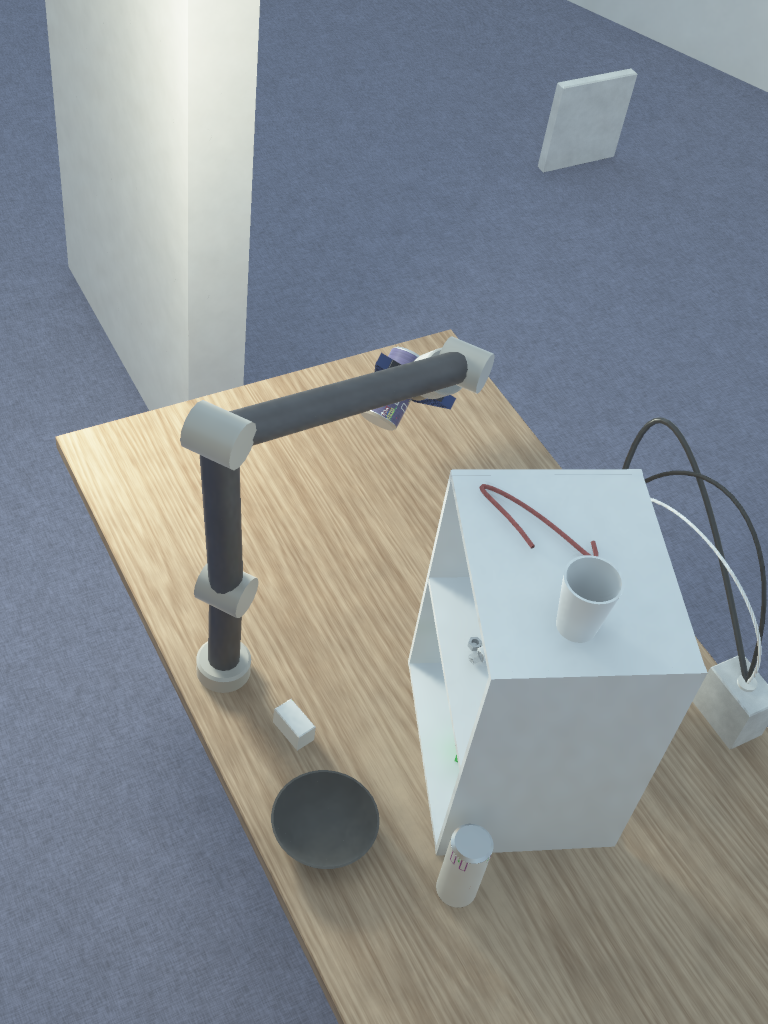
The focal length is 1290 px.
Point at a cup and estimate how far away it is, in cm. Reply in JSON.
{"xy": [591, 586], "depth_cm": 143.7}
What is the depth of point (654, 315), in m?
3.792
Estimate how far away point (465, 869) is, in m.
1.574
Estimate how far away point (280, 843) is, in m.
1.646
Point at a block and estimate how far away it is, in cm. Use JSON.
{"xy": [294, 724], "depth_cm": 176.8}
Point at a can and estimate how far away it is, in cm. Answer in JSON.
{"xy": [464, 865], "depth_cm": 156.7}
